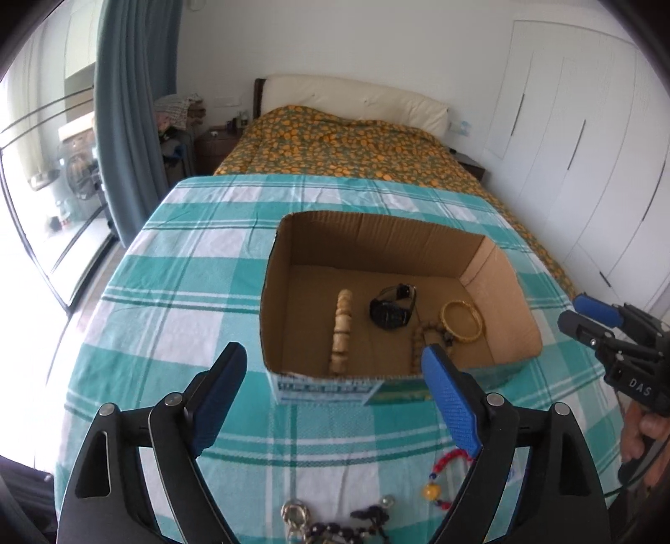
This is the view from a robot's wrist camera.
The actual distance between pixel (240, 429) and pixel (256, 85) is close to 234 cm.
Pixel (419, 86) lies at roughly 181 cm from the camera.
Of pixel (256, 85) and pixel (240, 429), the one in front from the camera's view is pixel (240, 429).
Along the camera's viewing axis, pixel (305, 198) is 52 cm out.
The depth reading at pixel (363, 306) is 33 cm.
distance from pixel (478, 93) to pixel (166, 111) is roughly 288 cm
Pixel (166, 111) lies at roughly 142 cm from the camera.
